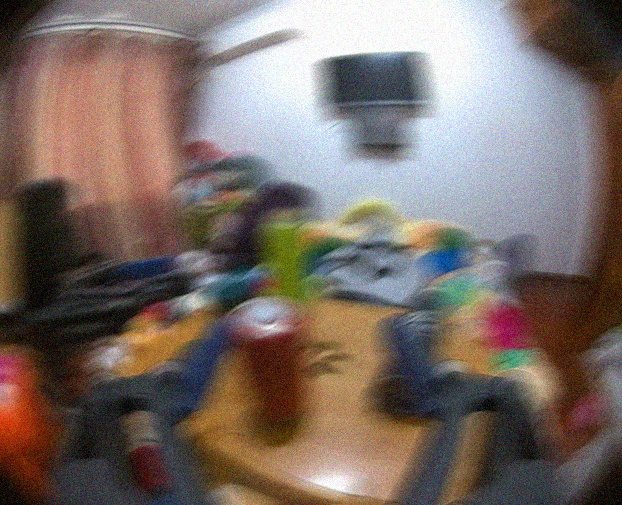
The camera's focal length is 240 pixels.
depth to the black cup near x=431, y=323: 258 mm
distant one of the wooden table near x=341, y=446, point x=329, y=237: Point x=329, y=237
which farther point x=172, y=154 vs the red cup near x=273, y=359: Point x=172, y=154
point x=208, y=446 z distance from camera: 171 mm
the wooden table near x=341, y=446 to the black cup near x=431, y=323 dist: 177 mm
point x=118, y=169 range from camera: 1318 mm
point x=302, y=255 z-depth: 359 mm
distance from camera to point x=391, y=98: 1348 mm
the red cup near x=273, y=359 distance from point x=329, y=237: 853 mm
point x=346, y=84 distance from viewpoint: 1416 mm
